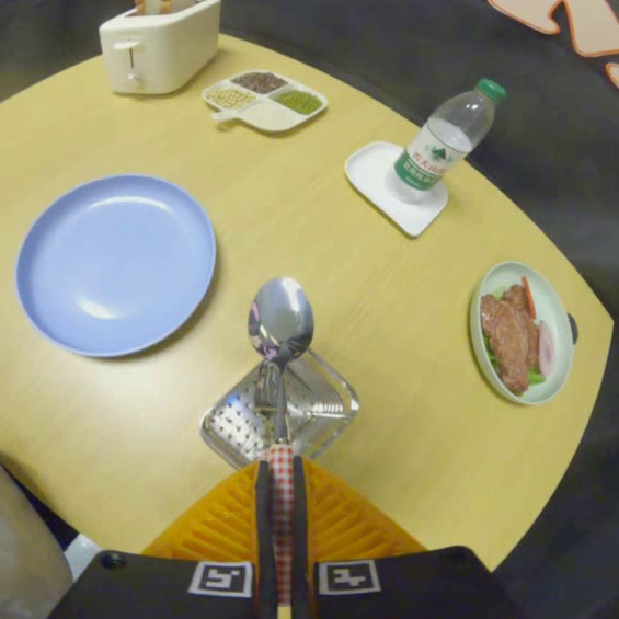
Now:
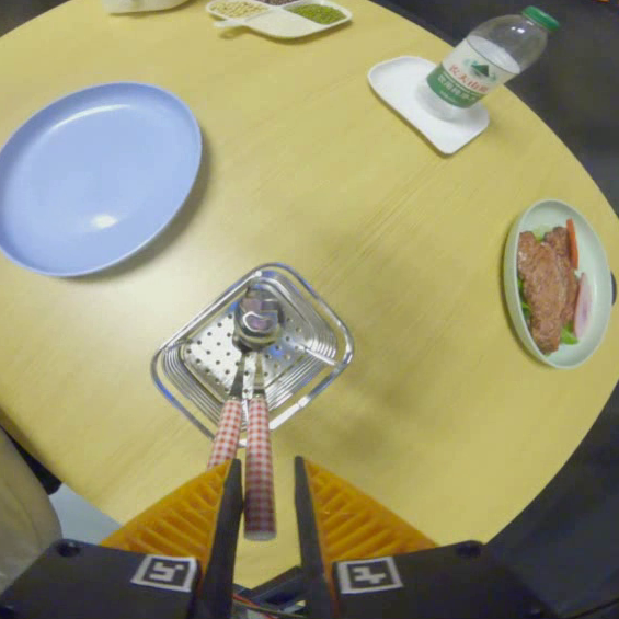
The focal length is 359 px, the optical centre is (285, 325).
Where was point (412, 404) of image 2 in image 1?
[407, 452]
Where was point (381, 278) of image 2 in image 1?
[369, 349]
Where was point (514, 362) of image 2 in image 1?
[490, 406]
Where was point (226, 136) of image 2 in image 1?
[231, 231]
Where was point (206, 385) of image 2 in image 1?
[229, 449]
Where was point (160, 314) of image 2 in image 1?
[184, 392]
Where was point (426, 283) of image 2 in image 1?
[406, 349]
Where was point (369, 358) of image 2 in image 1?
[367, 415]
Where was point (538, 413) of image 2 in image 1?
[520, 447]
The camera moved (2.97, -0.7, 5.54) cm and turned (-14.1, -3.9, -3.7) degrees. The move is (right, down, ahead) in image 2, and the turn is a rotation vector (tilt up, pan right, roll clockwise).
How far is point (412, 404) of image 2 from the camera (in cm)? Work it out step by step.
Match in image 1: (407, 452)
Lens distortion: too large to triangulate
Estimated depth ≈ 31.3 cm
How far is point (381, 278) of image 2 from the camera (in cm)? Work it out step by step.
Match in image 1: (369, 349)
Lens distortion: too large to triangulate
Estimated depth ≈ 30.8 cm
